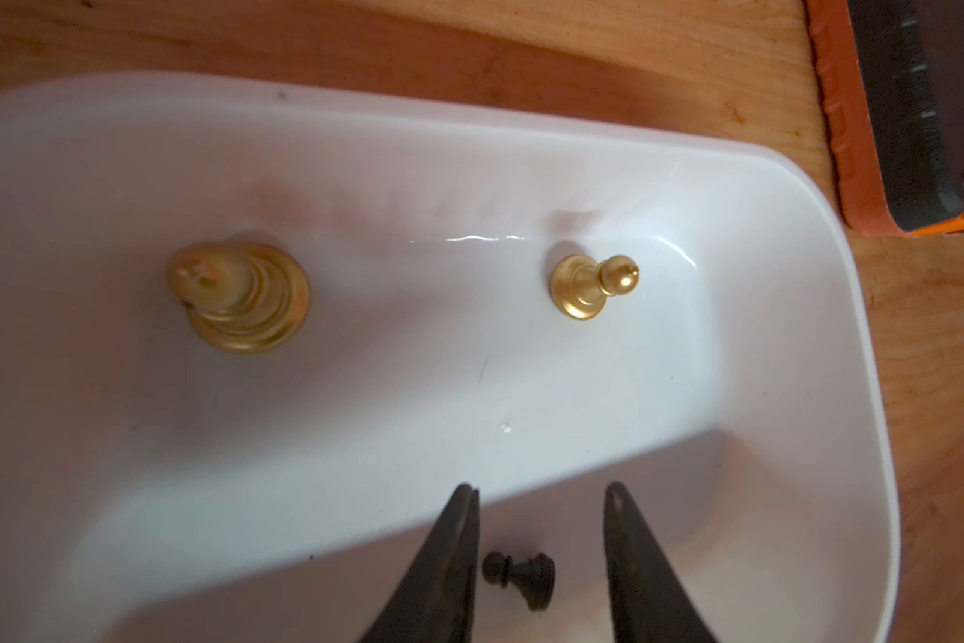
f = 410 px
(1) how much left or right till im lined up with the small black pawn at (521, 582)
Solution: left: 0.006 m
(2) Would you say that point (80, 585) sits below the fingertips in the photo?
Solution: yes
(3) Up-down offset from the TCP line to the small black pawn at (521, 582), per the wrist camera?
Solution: down: 0.061 m
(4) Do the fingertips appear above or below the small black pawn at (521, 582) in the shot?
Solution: above
